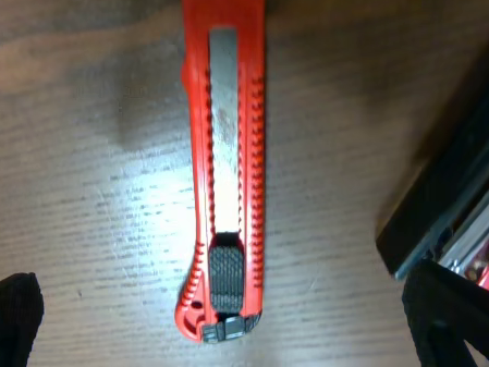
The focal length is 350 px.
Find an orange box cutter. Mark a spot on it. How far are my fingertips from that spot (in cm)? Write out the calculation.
Where the fingertips would meet: pixel (208, 299), depth: about 9.5 cm
Orange box cutter: pixel (220, 300), depth: about 14.5 cm
Forward = object depth - fingertip depth = 14.5 - 9.5 = 5.0 cm
Right of the fingertips: about 0.5 cm
Down from the fingertips: about 1.9 cm
Straight-line distance = sqrt(forward^2 + right^2 + down^2) = sqrt(5.0^2 + 0.5^2 + 1.9^2) = 5.4 cm
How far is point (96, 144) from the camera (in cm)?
13.4
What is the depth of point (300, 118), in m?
0.122
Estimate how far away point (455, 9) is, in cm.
10.4
